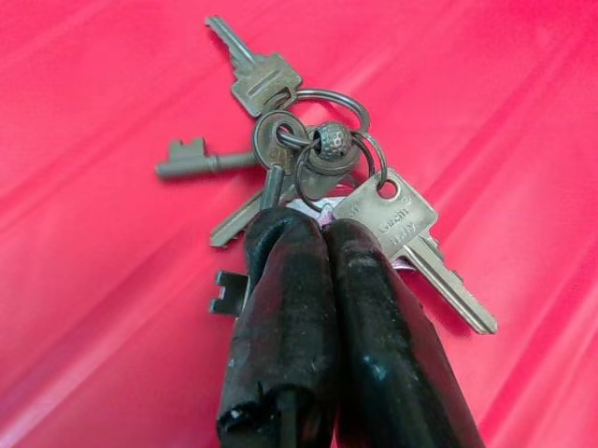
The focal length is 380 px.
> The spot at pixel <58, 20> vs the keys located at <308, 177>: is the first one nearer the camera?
nope
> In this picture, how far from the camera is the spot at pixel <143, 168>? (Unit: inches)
approximately 4.8 inches
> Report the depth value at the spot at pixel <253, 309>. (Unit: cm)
approximately 6.1 centimetres
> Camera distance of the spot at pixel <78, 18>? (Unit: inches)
approximately 5.5 inches
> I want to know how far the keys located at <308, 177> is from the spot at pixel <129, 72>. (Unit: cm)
approximately 7.7 centimetres
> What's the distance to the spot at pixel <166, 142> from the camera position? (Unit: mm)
approximately 126 millimetres
